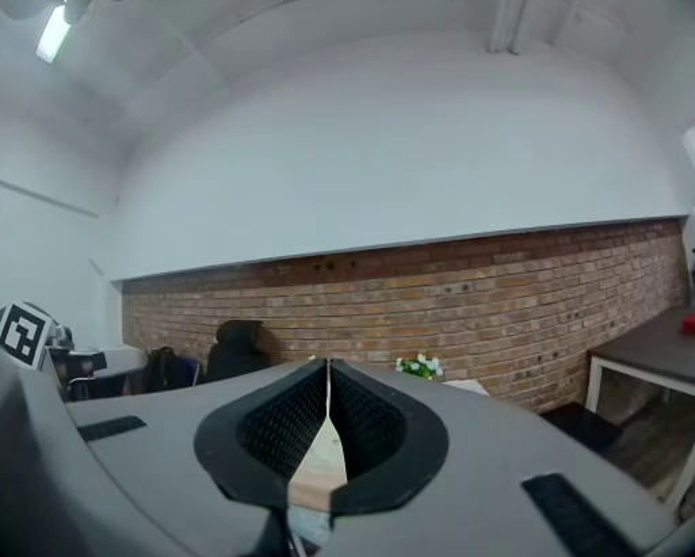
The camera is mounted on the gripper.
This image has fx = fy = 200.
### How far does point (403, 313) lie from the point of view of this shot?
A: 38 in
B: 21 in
A

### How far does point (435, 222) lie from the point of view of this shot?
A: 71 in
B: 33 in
B

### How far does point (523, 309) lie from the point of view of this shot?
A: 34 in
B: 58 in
A

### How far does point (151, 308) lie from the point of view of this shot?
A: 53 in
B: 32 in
A

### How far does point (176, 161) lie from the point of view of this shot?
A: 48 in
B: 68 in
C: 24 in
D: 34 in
A

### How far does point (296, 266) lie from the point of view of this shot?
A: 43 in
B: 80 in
A

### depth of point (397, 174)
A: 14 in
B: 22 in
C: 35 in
C

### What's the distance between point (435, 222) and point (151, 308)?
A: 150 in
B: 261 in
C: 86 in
C

